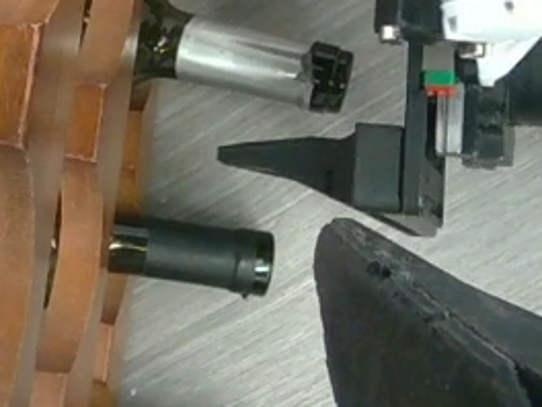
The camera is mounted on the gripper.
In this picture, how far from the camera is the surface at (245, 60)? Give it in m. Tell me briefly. 0.363 metres, roughly.
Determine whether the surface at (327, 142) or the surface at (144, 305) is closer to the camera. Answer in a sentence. The surface at (327, 142) is closer to the camera.
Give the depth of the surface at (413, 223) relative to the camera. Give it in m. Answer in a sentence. That's 0.254 metres.
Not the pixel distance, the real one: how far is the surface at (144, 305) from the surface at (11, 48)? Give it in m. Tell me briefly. About 0.277 metres.
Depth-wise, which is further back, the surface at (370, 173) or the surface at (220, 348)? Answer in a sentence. The surface at (220, 348) is the farther one.
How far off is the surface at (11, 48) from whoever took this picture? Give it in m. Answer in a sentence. I'd estimate 0.175 metres.
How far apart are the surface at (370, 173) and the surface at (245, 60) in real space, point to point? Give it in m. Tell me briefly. Close to 0.135 metres.
